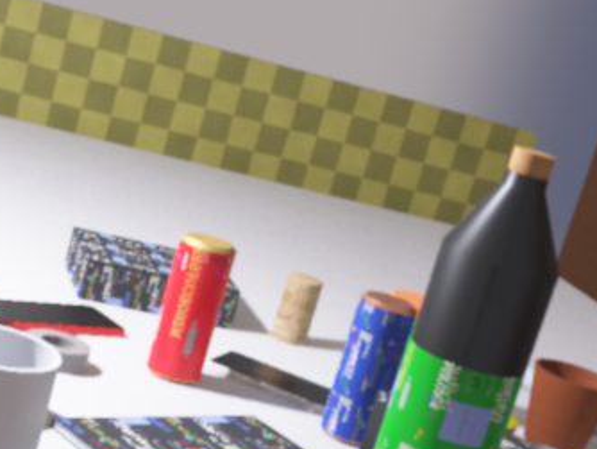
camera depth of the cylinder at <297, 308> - 1.54 m
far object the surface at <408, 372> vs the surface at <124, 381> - the surface at <124, 381>
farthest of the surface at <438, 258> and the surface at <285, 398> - the surface at <285, 398>
